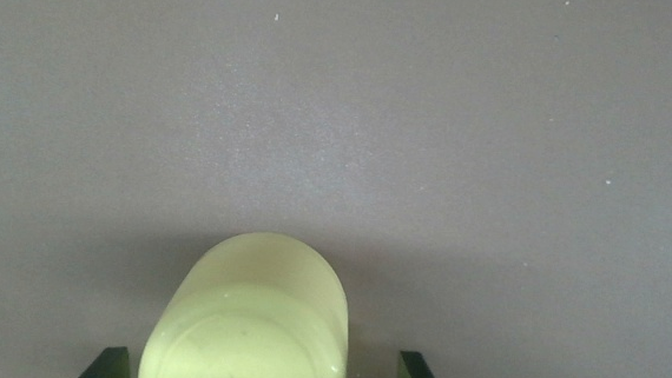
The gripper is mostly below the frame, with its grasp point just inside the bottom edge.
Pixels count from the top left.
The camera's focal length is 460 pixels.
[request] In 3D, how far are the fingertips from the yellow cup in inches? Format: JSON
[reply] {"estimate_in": 2.0}
